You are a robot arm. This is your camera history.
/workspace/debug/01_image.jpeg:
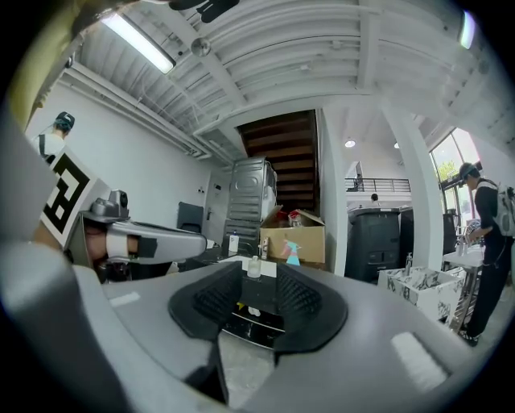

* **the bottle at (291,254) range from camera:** 0.5 metres
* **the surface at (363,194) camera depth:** 4.6 metres
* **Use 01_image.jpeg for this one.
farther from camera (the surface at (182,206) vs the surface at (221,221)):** The surface at (221,221)
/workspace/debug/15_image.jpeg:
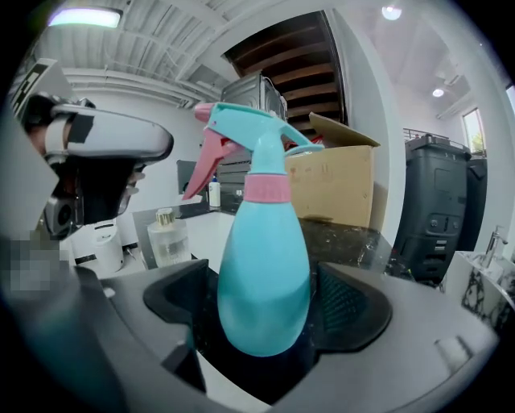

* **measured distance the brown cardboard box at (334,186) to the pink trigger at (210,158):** 0.4 metres
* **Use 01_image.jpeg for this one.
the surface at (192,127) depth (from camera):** 2.1 metres
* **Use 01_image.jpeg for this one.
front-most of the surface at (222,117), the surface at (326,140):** The surface at (326,140)
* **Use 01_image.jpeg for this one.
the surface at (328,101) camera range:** 1.1 metres
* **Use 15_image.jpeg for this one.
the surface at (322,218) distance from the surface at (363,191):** 0.2 metres
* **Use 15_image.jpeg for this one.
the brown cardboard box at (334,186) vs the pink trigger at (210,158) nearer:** The pink trigger
